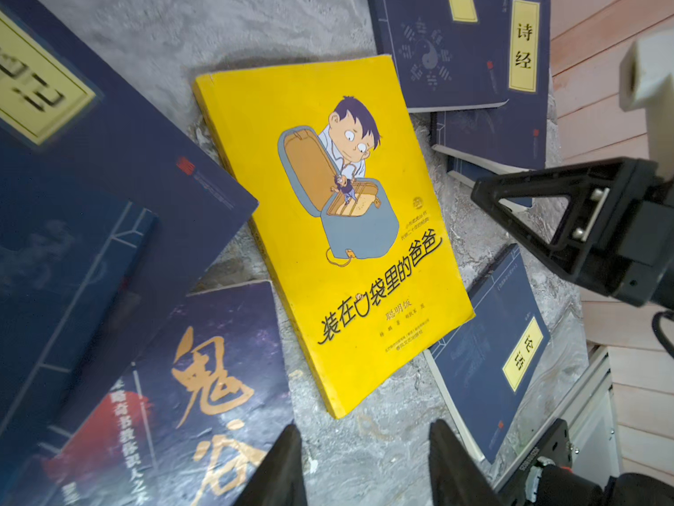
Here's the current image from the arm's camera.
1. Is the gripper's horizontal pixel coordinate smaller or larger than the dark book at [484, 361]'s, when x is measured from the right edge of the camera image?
larger
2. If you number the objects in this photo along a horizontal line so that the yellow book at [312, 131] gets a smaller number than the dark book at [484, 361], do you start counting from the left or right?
left
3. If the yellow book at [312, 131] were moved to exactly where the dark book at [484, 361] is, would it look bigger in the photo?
no
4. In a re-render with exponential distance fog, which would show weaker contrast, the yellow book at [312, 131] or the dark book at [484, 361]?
the dark book
